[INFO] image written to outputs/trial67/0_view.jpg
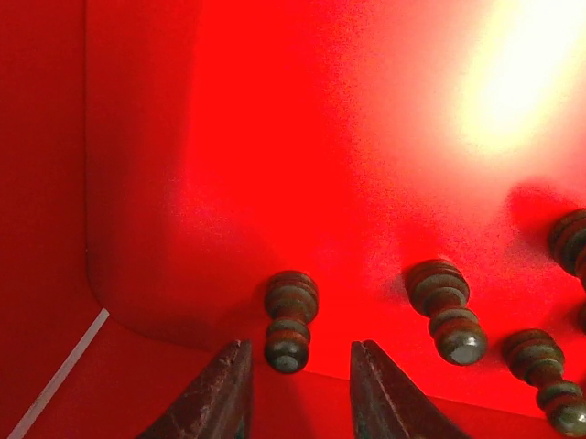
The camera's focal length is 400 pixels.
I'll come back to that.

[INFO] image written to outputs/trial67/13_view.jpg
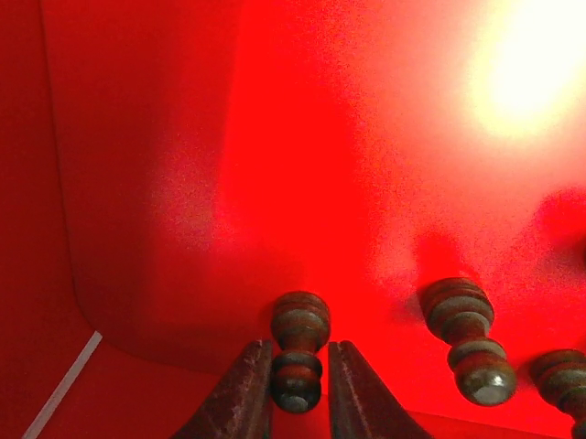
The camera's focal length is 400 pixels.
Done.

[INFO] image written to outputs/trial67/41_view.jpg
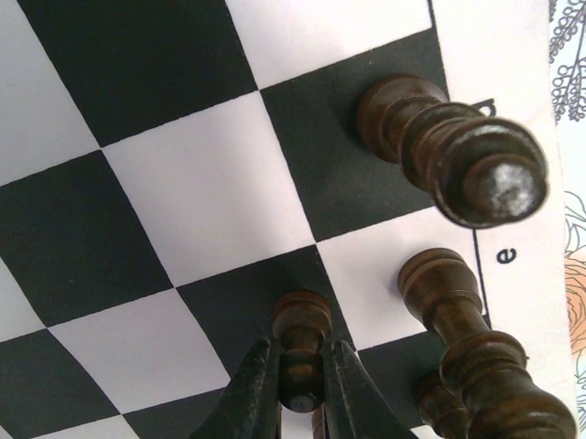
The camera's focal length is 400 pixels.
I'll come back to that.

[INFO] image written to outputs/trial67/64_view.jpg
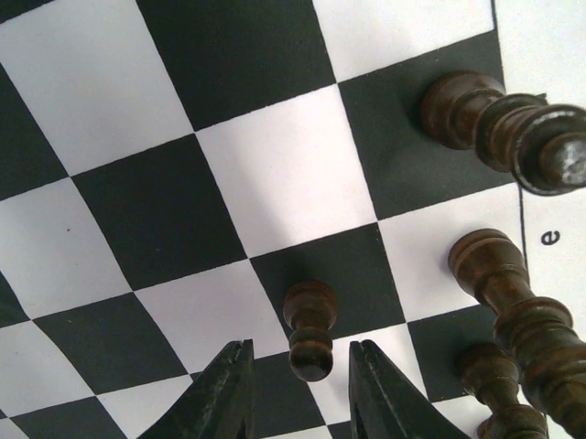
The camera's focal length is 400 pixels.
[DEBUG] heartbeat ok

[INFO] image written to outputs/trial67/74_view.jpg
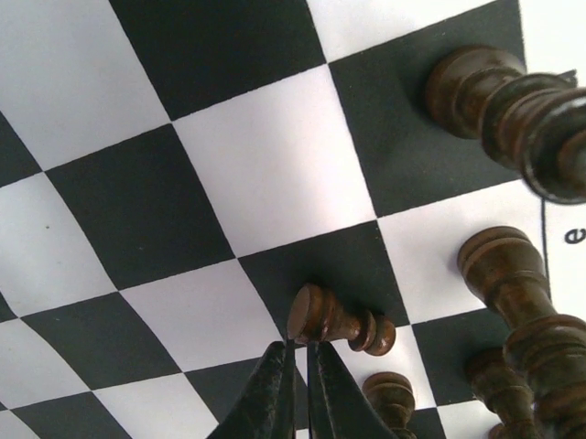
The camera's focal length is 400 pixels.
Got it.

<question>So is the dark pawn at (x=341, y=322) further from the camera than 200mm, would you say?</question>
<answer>No.</answer>
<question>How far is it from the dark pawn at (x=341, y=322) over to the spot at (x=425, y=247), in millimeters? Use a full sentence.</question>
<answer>As the crow flies, the dark pawn at (x=341, y=322) to the spot at (x=425, y=247) is 29mm.</answer>
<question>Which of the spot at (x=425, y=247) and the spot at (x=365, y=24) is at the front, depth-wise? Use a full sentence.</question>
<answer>Of the spot at (x=425, y=247) and the spot at (x=365, y=24), the shallower in depth is the spot at (x=365, y=24).</answer>
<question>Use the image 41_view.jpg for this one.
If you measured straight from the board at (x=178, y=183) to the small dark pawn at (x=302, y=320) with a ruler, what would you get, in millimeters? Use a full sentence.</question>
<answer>In the real scene, the board at (x=178, y=183) and the small dark pawn at (x=302, y=320) are separated by 44mm, point to point.</answer>
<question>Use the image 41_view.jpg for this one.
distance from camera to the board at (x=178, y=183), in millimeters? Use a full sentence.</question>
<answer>The range from the camera to the board at (x=178, y=183) is 89mm.</answer>
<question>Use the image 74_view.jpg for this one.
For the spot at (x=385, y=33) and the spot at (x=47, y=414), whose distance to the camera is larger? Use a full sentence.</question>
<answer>Of the spot at (x=385, y=33) and the spot at (x=47, y=414), the more distant from the viewpoint is the spot at (x=47, y=414).</answer>
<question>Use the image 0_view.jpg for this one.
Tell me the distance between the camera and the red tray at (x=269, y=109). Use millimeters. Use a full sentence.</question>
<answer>The camera sees the red tray at (x=269, y=109) at a depth of 94mm.</answer>
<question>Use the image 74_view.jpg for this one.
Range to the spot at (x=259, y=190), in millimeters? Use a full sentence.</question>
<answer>The spot at (x=259, y=190) lies at roughly 95mm from the camera.</answer>
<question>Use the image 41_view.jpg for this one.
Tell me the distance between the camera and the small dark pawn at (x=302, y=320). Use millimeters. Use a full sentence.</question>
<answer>The depth at the small dark pawn at (x=302, y=320) is 97mm.</answer>
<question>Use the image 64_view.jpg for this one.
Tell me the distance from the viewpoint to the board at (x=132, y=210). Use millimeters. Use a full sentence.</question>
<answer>The board at (x=132, y=210) appears at a camera distance of 109mm.</answer>
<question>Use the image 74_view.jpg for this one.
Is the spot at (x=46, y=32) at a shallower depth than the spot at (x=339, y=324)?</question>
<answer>Yes.</answer>
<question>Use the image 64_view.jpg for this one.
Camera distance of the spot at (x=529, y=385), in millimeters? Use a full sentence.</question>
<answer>Along the camera's viewing axis, the spot at (x=529, y=385) is 74mm out.</answer>
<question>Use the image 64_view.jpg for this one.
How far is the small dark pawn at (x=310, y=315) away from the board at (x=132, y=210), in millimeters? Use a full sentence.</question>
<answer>A straight line from the small dark pawn at (x=310, y=315) to the board at (x=132, y=210) would be 57mm long.</answer>
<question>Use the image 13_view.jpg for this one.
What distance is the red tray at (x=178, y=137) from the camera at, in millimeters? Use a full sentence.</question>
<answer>The depth of the red tray at (x=178, y=137) is 85mm.</answer>
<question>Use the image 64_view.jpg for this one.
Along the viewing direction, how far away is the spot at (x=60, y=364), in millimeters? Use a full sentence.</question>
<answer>The z-distance from the camera to the spot at (x=60, y=364) is 134mm.</answer>
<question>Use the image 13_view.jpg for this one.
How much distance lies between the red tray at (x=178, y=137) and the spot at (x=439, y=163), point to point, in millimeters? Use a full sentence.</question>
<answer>Measured in 3D, the distance from the red tray at (x=178, y=137) to the spot at (x=439, y=163) is 56mm.</answer>
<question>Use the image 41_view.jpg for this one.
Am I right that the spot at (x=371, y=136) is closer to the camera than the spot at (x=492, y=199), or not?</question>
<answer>No.</answer>
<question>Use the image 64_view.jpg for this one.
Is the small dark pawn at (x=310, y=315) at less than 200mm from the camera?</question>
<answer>Yes.</answer>
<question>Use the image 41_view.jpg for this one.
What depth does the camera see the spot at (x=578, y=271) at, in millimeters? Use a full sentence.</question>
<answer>The spot at (x=578, y=271) has a depth from the camera of 103mm.</answer>
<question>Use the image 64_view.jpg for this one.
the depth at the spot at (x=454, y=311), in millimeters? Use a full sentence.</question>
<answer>The distance from the camera to the spot at (x=454, y=311) comes out to 120mm.</answer>
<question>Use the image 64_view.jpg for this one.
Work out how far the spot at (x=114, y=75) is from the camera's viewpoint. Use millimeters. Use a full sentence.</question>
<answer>The photo places the spot at (x=114, y=75) at a depth of 94mm.</answer>
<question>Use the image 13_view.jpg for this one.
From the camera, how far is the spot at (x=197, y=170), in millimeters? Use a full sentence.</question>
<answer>The camera is separated from the spot at (x=197, y=170) by 88mm.</answer>
